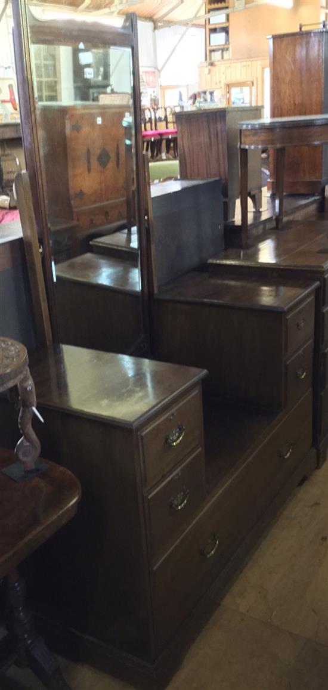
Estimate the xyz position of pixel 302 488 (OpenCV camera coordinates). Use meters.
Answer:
(0.56, 0.58, 2.56)

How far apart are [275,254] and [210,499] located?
1186 mm

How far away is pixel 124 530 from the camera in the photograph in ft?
4.89

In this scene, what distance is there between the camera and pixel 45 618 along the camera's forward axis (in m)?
1.76

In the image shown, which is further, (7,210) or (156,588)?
(7,210)

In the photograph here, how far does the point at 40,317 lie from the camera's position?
1.85m

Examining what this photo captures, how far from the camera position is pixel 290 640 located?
179cm

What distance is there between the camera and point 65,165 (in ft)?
6.13

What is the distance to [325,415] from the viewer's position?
105 inches

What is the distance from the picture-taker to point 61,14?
1769 millimetres

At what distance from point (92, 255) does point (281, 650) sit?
51.4 inches

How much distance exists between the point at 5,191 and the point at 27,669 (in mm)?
3088

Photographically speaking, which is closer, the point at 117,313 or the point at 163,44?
the point at 117,313

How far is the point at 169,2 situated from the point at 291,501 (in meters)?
11.2

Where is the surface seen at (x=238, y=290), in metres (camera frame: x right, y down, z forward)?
(0.27, -0.20, 2.34)

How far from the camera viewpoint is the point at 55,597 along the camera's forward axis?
1708 mm

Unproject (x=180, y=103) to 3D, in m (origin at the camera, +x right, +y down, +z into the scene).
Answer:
(0.26, -3.73, 9.79)

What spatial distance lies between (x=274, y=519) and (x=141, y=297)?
3.10ft

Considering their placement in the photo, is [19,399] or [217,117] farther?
[217,117]

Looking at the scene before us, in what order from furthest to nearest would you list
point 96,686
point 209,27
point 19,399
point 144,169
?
point 209,27
point 144,169
point 96,686
point 19,399

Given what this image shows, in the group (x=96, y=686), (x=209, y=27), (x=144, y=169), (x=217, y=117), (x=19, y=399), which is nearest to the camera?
(x=19, y=399)

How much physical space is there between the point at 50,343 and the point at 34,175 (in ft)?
1.60

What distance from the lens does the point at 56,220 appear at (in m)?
1.86
